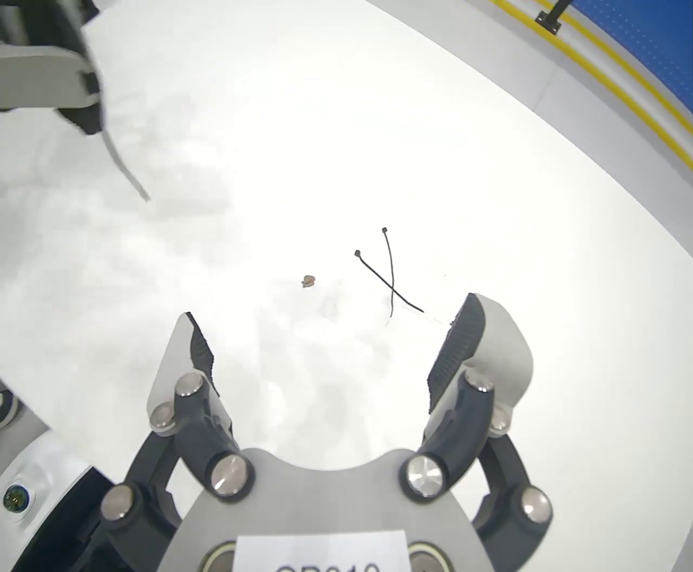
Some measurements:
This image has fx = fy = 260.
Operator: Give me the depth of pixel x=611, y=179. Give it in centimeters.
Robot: 32.0 centimeters
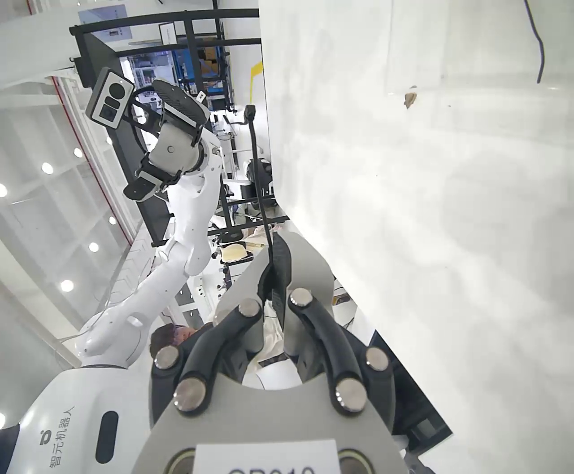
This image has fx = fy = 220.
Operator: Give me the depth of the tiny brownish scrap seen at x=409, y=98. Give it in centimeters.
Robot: 15.3 centimeters
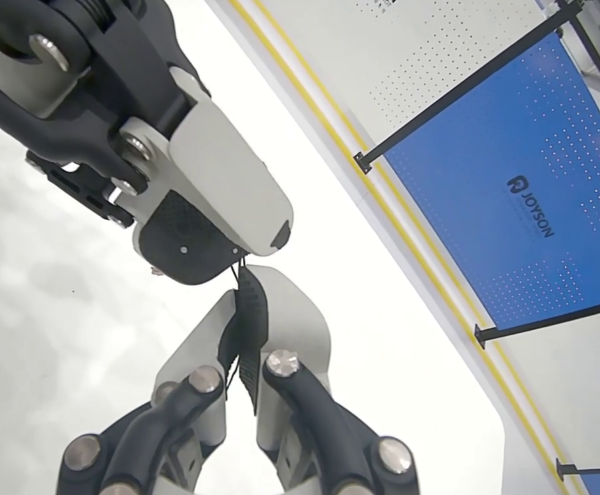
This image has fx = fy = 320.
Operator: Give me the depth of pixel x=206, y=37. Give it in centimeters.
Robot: 43.8 centimeters
